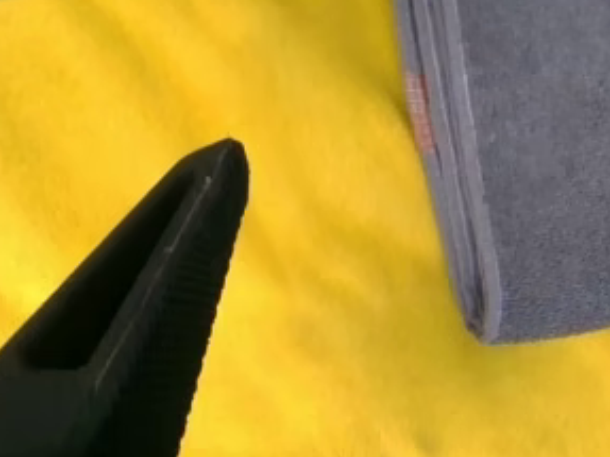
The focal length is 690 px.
i need the depth for the yellow towel at (300,343)
Roughly is fine. -> Approx. 10 inches
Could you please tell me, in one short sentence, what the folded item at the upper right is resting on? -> The folded item is resting on a soft yellow surface.
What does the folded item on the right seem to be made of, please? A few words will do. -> Soft, fuzzy fabric, like terry cloth
How far into the scene is the spot at pixel (300,385), counting from the camera? Roughly is fine. -> Approx. 10 inches
Depth to the spot at pixel (606,266), please. Roughly is fine. -> Approx. 10 inches
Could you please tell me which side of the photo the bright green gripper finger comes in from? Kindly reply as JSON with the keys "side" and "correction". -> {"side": "left", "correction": "The gripper finger is black, not bright green."}
